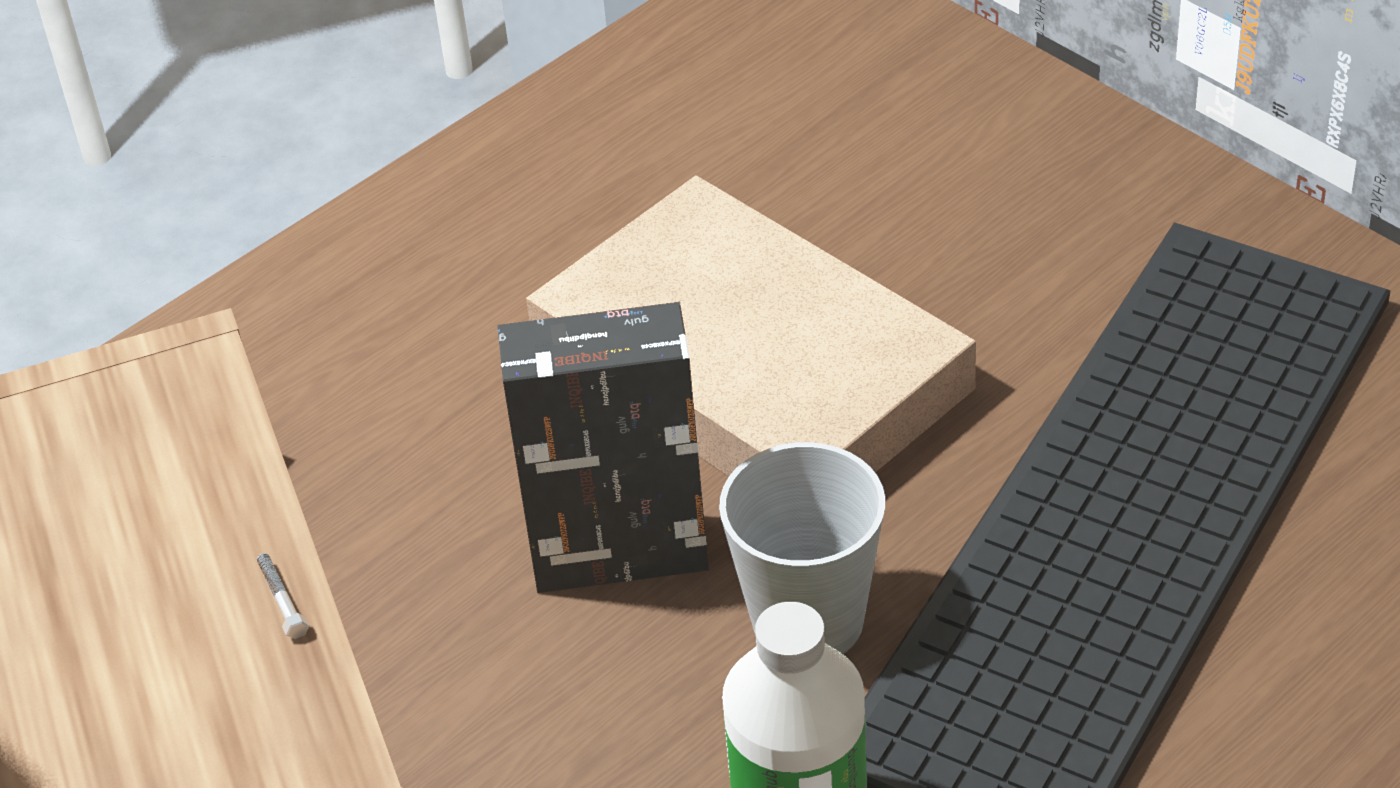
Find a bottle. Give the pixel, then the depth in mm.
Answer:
(794, 708), 1167 mm

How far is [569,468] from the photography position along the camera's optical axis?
1321 mm

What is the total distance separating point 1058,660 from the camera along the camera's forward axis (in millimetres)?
1313

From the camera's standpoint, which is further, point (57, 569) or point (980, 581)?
point (980, 581)

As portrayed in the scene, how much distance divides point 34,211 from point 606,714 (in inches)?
58.85

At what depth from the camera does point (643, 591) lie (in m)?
1.38

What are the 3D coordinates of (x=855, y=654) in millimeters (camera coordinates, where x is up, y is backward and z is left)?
(-132, -1345, -79)

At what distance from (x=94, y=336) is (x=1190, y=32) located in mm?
1292

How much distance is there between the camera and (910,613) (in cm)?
136.1

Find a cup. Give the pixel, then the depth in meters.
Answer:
[805, 524], 1.355 meters

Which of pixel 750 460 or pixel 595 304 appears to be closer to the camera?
pixel 750 460

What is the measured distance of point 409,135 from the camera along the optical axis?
2.69 m

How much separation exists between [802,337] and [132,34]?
1.58m

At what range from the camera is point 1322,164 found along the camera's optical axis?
1542 mm

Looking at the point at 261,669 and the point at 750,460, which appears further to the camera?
the point at 750,460

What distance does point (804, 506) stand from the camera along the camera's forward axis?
1.35 meters

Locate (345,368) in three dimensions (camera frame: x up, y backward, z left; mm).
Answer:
(15, -1512, 202)

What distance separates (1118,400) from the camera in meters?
1.43

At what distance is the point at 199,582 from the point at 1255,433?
652 millimetres
